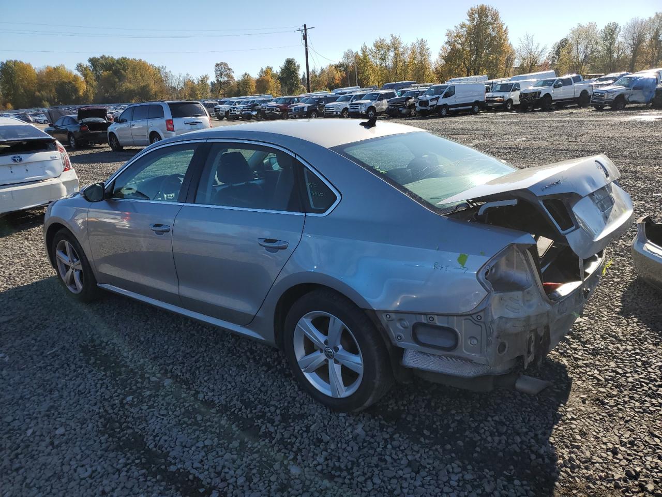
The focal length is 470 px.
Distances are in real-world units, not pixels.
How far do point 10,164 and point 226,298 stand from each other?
5.77 metres

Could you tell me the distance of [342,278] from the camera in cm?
244

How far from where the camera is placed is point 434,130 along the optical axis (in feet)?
64.3

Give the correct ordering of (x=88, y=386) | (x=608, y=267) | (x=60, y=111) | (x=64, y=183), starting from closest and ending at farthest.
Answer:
(x=88, y=386), (x=608, y=267), (x=64, y=183), (x=60, y=111)

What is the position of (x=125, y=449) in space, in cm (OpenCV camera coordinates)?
(-112, 110, 254)

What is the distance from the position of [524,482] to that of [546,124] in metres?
20.0

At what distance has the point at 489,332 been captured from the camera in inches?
83.6

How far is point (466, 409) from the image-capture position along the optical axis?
2.72 metres

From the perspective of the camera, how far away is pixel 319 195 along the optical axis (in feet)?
8.93

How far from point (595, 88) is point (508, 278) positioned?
31.9 m

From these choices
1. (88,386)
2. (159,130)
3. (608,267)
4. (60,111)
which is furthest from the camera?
(60,111)

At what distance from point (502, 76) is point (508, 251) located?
3409 inches

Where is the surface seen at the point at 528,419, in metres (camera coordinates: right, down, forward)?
(1.10, 0.95, 2.58)

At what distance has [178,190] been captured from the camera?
3.46 meters

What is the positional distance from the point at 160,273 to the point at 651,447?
10.6ft

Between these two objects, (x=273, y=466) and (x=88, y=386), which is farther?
(x=88, y=386)

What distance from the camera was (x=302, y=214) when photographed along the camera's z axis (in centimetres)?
274

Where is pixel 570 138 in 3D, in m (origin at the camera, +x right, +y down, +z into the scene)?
(7.25, -3.32, 14.07)

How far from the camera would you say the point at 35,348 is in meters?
3.72

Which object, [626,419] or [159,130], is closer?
[626,419]

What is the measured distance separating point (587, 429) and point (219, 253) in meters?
2.35

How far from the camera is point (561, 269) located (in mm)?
2684

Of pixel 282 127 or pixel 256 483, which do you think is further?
pixel 282 127
